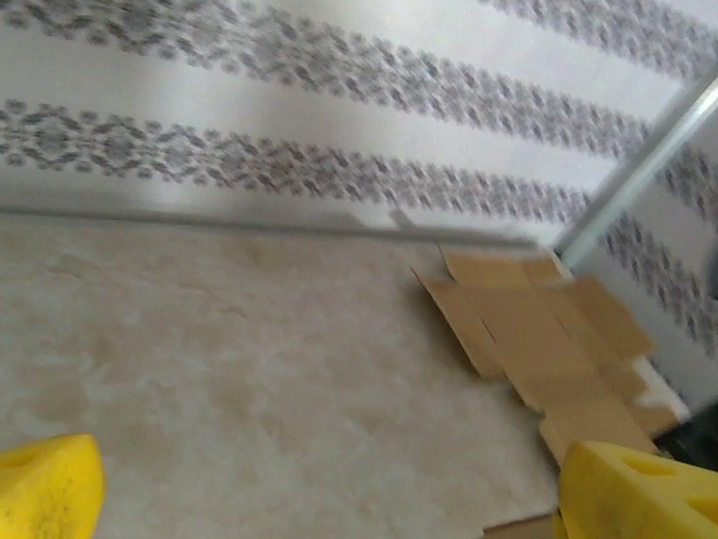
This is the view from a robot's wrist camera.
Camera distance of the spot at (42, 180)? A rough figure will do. about 50 cm
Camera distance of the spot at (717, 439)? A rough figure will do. about 22 cm
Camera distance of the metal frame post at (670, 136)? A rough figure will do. about 81 cm
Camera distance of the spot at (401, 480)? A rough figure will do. about 45 cm
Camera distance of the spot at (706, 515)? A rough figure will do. about 7 cm
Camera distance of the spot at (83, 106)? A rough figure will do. about 47 cm
